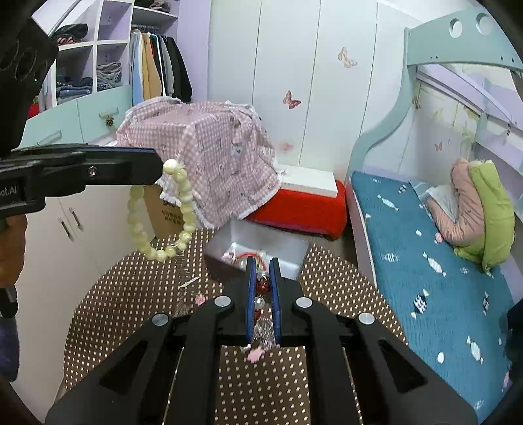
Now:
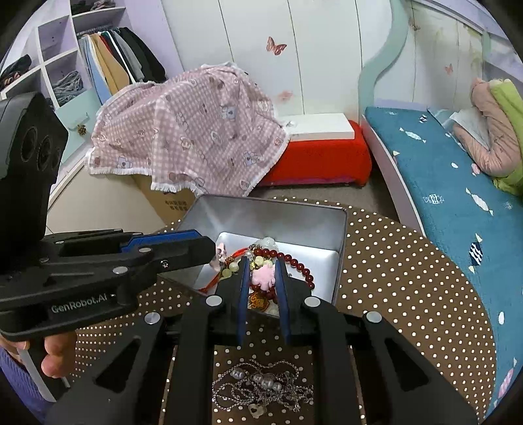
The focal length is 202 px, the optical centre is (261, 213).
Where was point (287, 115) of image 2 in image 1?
[284, 164]
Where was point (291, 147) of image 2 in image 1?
[280, 193]
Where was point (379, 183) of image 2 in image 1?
[349, 240]
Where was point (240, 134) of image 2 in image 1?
[240, 172]
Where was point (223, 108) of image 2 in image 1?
[233, 146]
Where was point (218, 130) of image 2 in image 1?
[225, 164]
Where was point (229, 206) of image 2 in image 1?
[247, 228]
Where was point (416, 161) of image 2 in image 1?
[384, 225]
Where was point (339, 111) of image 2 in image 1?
[330, 170]
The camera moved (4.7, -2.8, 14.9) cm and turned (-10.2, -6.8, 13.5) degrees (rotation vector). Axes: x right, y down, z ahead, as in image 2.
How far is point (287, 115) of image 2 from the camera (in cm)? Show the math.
Match in image 1: (284, 164)
Lens distortion: too large to triangulate
Depth ≈ 124.3 cm
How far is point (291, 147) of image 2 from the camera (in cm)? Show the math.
Match in image 1: (280, 193)
Lens distortion: small
Without the rotation = (280, 193) rotated by (10.2, 6.8, -13.5) degrees = (296, 148)
Disparity in x = 296 − 291 = 5 px, too small to triangulate
Depth ≈ 104.4 cm
